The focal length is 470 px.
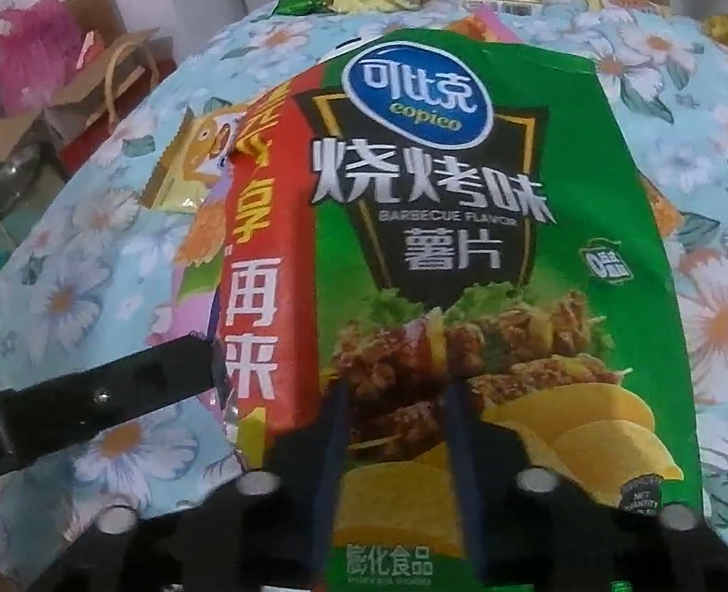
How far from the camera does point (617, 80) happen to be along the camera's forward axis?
0.814ft

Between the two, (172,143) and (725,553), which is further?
(172,143)

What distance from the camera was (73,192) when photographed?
293mm

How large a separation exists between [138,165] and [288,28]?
188mm

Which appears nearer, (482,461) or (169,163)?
(482,461)

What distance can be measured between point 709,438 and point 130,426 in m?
0.230

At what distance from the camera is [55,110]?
74.8 centimetres

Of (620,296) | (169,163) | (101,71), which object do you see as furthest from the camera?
(101,71)

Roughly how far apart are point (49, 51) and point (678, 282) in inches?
43.32

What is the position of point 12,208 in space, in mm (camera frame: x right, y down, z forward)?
(-758, -178, 803)

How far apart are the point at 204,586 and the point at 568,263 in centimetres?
12.7

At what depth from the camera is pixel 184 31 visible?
2.981ft

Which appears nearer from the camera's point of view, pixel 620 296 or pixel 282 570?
pixel 282 570

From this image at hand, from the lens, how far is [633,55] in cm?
25.8

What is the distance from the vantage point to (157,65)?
909mm

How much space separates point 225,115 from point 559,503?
0.270 m

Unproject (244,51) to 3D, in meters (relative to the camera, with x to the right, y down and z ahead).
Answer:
(-0.105, -0.206, 0.358)

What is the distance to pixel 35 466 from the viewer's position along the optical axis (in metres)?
0.175

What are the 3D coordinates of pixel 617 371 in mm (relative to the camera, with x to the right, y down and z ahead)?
(74, 23, 123)

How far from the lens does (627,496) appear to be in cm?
10.5

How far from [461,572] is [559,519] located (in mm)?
48

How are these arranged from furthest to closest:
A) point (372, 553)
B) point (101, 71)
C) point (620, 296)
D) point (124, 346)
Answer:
point (101, 71) > point (124, 346) > point (620, 296) > point (372, 553)

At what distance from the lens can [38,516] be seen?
16.0cm
